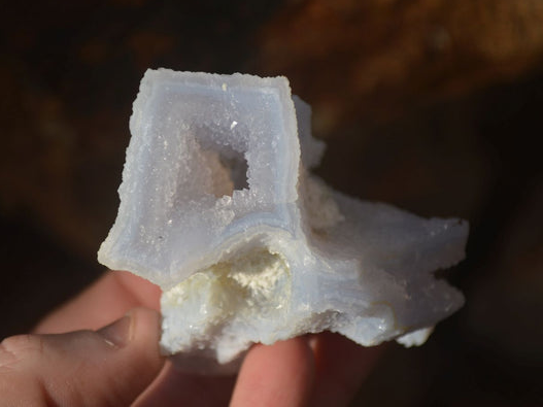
> what is distance between point (502, 24) and the mineral specimen at (263, 227)
about 123 mm
> what is distance between point (179, 247) and point (160, 146)
about 21 mm
> What distance separates the mineral specimen from the camera?
about 183 mm
